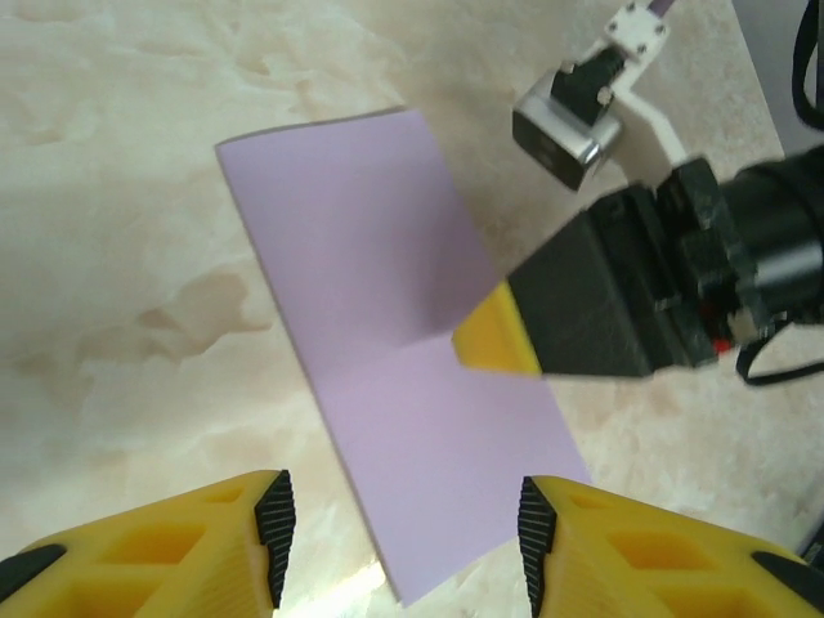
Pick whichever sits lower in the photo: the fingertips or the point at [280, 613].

the point at [280, 613]

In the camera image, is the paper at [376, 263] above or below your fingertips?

above

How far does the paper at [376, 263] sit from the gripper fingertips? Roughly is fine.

15 cm

